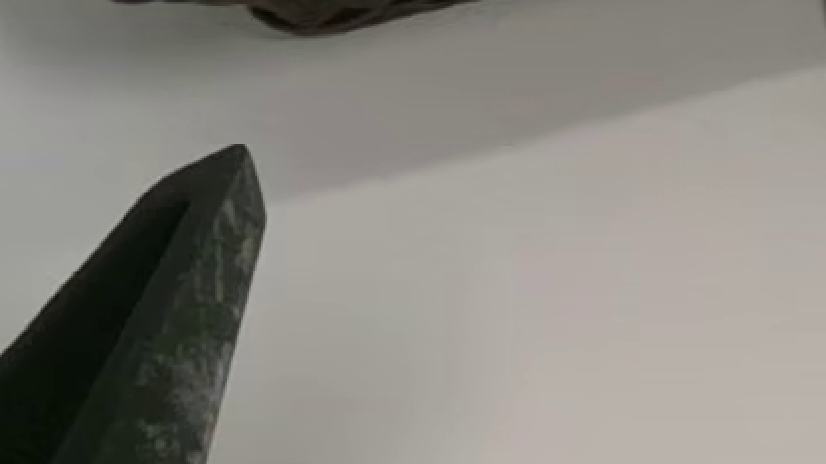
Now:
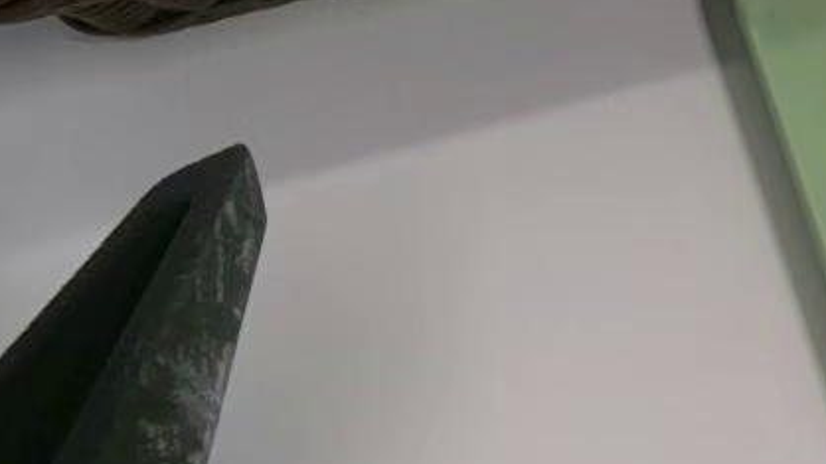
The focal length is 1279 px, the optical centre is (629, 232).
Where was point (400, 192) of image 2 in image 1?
[554, 173]
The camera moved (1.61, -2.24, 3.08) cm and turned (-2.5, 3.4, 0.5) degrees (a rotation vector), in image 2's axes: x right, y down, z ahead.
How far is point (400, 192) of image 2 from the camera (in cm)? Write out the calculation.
Match in image 1: (554, 173)
Lens distortion: small
Corrected for the turn = (554, 173) rotated by (2.5, -3.4, -0.5) degrees = (476, 117)
Parallax in x = 476 - 400 = 76 px
Pixels from centre = 476 - 629 = -153 px
Depth = (focal length * move right - pixels from centre * move ahead) / parallax = (1279 * 1.61 - (-153) * 3.08) / 76 = (2059.19 - (-471.24)) / 76 = 2530.43 / 76 = 33.3 cm
